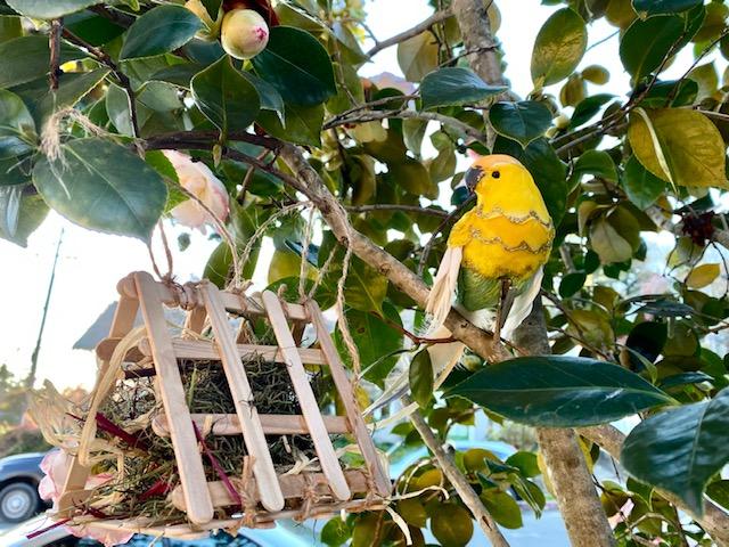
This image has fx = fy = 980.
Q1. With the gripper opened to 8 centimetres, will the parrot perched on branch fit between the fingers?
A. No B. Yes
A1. B

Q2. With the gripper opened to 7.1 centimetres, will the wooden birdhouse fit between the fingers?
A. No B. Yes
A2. A

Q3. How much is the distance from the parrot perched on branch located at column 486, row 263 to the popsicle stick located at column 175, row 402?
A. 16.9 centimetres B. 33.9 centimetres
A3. A

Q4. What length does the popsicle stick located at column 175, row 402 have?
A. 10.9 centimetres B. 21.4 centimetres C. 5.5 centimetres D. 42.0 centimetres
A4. A

